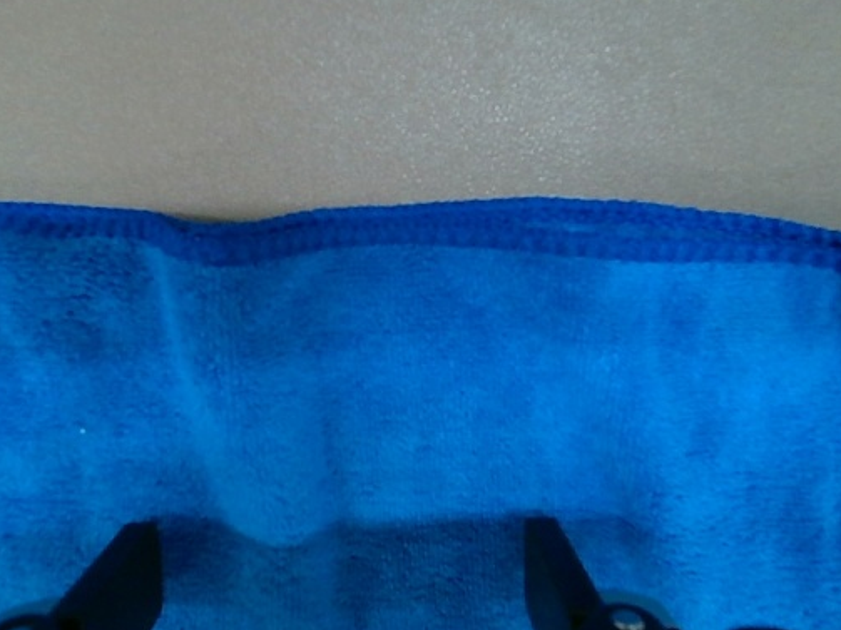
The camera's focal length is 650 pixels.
Q: Where is the towel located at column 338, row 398 vertically relative to where my hand is pointing, in the wrist camera image, in centimetres? Use signs: + is down.
A: -4.1
Q: Need depth of the towel from the camera. Give it in centimetres.
A: 13.9
